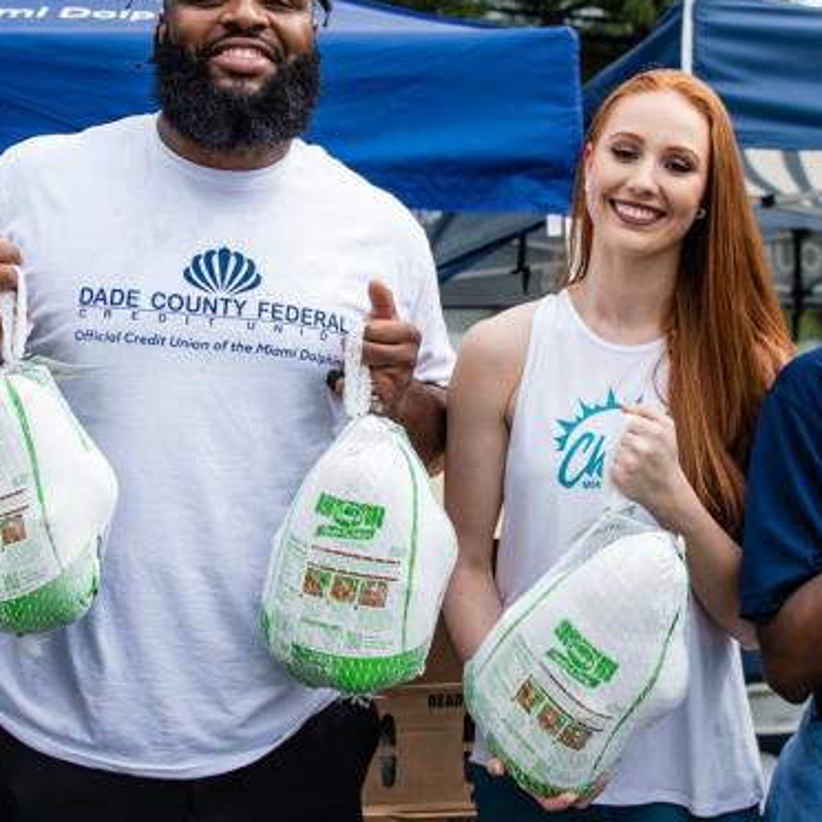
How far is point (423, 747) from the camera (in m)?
3.141
